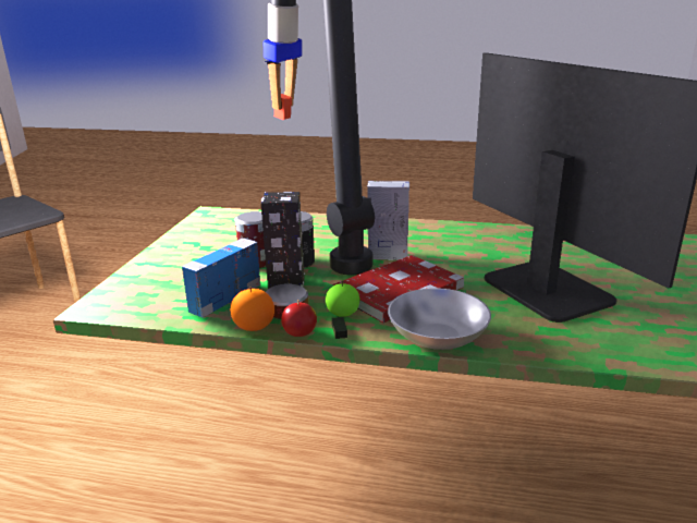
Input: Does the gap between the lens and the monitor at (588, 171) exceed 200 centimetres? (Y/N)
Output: N
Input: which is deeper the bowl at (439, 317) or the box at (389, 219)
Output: The box
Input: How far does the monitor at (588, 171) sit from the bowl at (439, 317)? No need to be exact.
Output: 36 centimetres
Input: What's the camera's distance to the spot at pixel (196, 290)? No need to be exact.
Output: 111 centimetres
